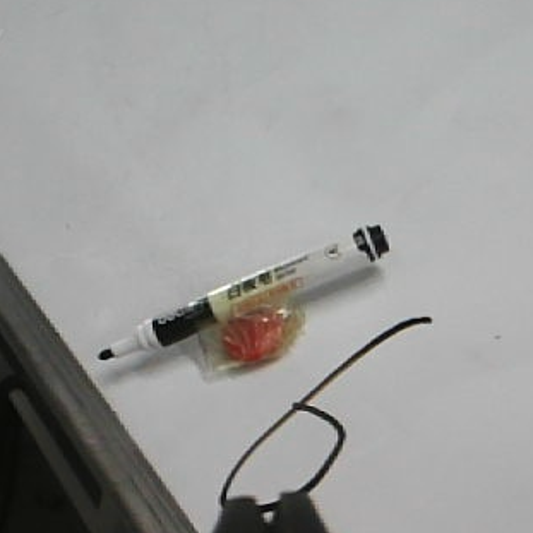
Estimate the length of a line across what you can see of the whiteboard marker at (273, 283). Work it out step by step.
Real size ≈ 14.4 cm
Edges: (99, 356), (384, 238)
Apparent size = √((384 − 99)² + (356 − 238)²) = 308 px
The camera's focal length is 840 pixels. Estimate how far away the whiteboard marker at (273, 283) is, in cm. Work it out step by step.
Distance from the camera = focal length × real size / apparent size = 840 × 14.4 / 308 = 39.3 cm
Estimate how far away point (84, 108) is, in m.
0.509
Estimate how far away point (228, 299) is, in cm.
36.9
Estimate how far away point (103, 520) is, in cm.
38.2
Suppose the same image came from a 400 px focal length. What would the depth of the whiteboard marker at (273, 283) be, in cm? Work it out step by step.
Distance from the camera = focal length × real size / apparent size = 400 × 14.4 / 308 = 18.7 cm
